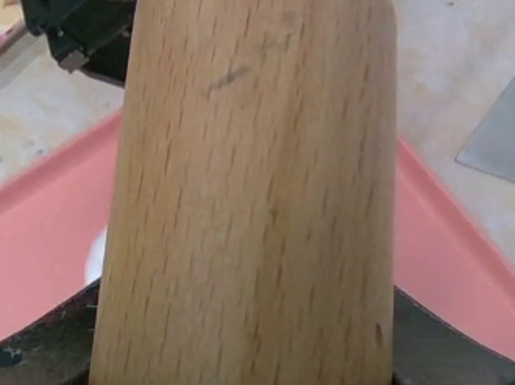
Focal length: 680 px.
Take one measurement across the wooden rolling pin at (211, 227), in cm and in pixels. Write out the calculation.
Actual size ≈ 3.2 cm
Endpoints: (110, 226), (390, 231)
Size in pixels = √((390 - 110)² + (231 - 226)²) = 280 px
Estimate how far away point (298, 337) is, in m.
0.067
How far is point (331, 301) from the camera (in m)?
0.069
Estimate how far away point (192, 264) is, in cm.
6.8
